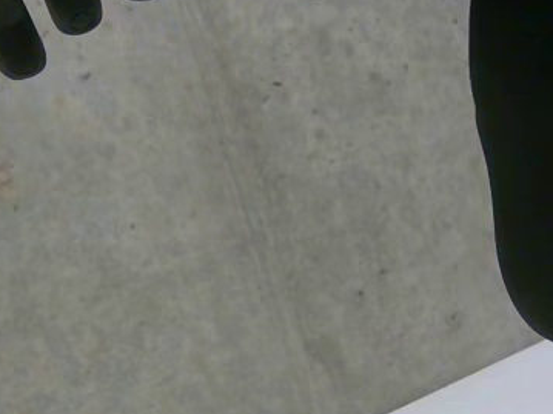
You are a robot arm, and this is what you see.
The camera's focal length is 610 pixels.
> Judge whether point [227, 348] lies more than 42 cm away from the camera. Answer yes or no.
yes
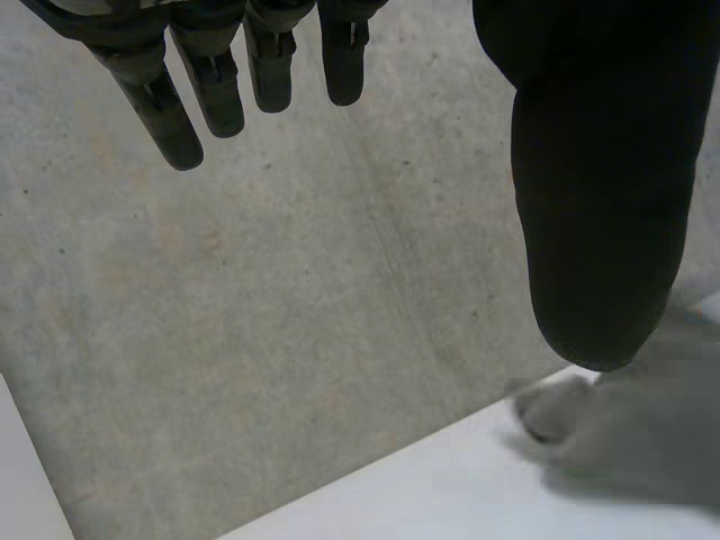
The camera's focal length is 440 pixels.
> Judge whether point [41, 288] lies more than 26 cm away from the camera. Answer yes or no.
yes
